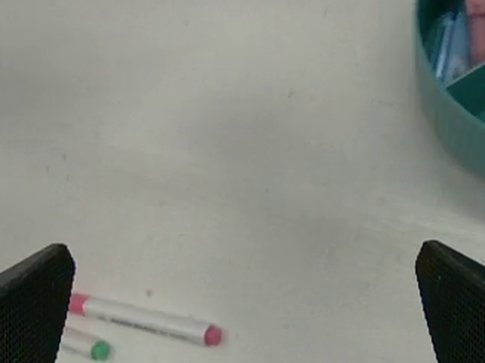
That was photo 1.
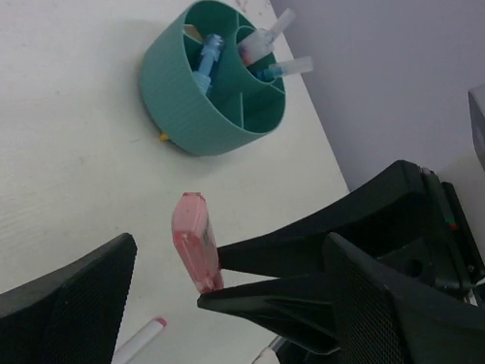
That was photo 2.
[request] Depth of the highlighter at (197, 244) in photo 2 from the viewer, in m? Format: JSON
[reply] {"result_m": 0.162}
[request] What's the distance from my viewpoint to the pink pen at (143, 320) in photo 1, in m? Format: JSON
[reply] {"result_m": 0.366}
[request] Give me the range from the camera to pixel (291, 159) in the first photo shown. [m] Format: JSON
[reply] {"result_m": 0.378}
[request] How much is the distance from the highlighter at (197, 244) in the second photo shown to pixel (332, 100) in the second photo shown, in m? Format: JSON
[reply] {"result_m": 0.609}
